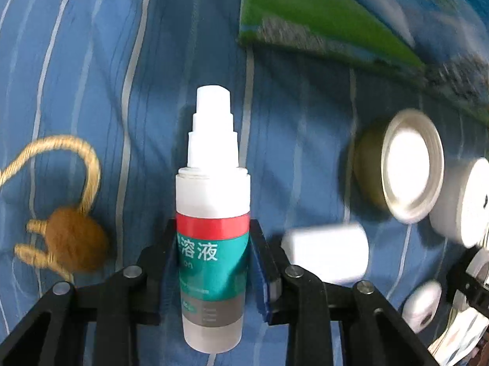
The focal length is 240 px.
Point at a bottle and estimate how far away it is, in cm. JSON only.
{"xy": [212, 189], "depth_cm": 8.9}
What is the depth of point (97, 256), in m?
0.118
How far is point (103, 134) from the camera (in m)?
0.130
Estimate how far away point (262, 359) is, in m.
0.135
